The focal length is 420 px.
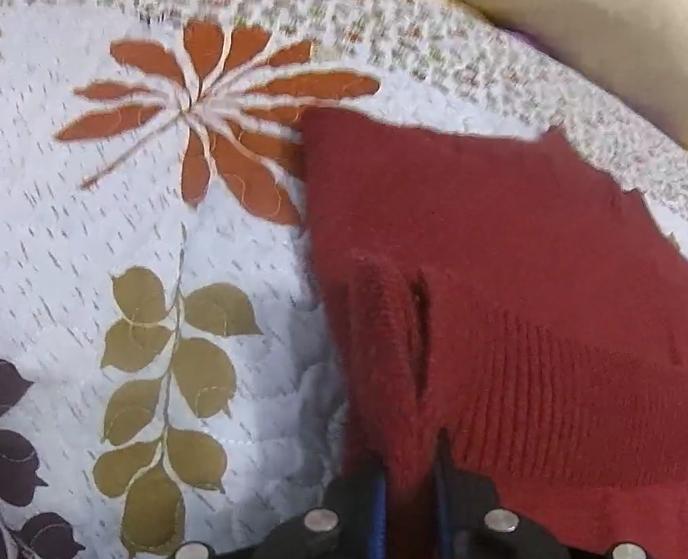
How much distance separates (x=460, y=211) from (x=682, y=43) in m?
0.447

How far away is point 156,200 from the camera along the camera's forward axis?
144mm

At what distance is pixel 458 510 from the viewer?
7.2 cm

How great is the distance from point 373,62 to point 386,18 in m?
0.072

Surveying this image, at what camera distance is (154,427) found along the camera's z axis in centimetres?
10.8

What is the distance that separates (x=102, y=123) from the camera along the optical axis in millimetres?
146

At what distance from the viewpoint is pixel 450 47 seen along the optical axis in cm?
28.8

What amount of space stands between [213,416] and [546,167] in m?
0.247

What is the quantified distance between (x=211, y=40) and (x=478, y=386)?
218mm

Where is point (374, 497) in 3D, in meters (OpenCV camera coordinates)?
(0.005, 0.046, 0.081)

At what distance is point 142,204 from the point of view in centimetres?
14.0

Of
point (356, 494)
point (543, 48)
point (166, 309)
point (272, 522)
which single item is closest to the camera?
point (356, 494)

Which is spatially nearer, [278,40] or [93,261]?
[93,261]

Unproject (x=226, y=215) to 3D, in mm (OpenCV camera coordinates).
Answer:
(-46, -25, 155)

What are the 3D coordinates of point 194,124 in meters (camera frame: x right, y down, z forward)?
(-0.066, -0.069, 0.166)

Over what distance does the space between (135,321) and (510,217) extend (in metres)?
0.178

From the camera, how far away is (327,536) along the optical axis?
6.7 centimetres

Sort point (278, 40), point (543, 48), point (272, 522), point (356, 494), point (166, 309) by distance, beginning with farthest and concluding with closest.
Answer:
1. point (543, 48)
2. point (278, 40)
3. point (166, 309)
4. point (272, 522)
5. point (356, 494)

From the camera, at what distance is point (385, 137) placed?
0.662 feet

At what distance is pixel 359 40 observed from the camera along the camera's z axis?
0.249 meters

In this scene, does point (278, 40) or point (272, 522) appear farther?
point (278, 40)

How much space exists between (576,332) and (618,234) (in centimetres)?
11.7

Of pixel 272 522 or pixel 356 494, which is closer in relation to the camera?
pixel 356 494
